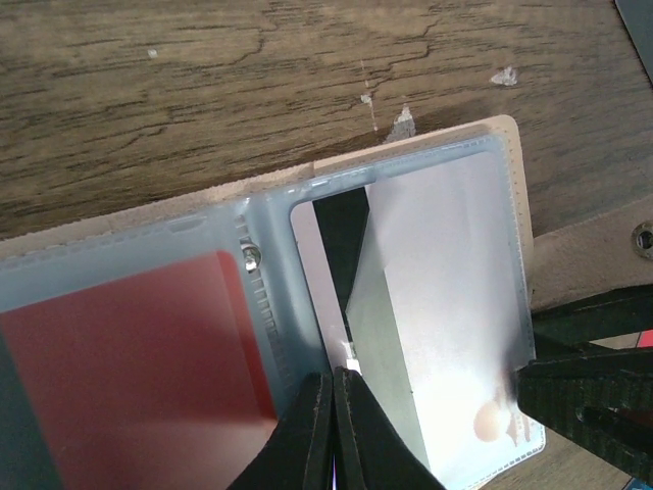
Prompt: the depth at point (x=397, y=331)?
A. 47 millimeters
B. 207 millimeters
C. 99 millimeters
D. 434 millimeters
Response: C

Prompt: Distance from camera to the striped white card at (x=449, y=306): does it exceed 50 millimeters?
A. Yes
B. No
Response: A

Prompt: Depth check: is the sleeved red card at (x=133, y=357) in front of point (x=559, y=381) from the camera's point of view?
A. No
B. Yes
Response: B

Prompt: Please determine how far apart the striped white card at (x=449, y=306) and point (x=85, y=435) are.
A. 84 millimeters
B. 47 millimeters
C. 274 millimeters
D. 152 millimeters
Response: A

